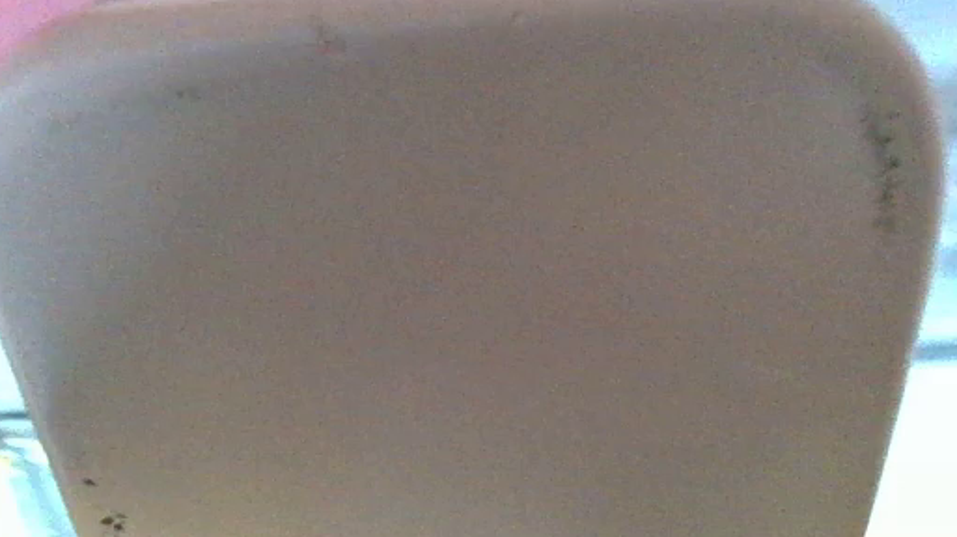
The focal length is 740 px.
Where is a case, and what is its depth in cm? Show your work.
Pixel: (450, 344)
Opposite edges: (10, 357), (907, 357)
Size in pixels = 907 - 10 = 897 px
True size ≈ 6.6 cm
Distance from the camera = focal length * true size / size in pixels = 740 * 6.6 / 897 = 5.4 cm
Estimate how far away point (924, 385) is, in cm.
18.0
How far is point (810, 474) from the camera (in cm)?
5.7
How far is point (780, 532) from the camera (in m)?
0.06
